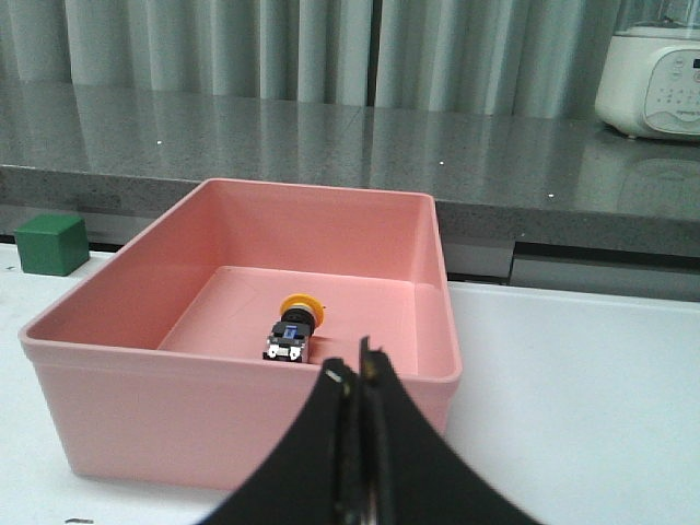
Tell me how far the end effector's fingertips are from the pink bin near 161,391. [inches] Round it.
Roughly 8 inches.
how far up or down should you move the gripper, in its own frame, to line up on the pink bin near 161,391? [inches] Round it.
4 inches down.
